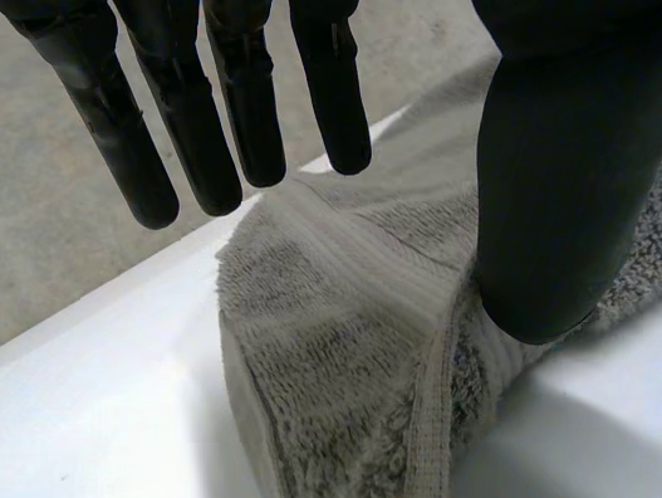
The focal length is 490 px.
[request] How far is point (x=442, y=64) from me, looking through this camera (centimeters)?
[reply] roughly 72.7 centimeters
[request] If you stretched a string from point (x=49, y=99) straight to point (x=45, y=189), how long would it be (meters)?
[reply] roughly 0.102 meters
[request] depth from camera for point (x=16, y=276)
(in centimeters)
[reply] roughly 57.7 centimeters
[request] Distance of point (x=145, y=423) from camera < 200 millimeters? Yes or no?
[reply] no
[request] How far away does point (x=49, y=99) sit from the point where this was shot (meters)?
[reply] roughly 0.561 meters
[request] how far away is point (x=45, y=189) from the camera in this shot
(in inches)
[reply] roughly 22.6 inches
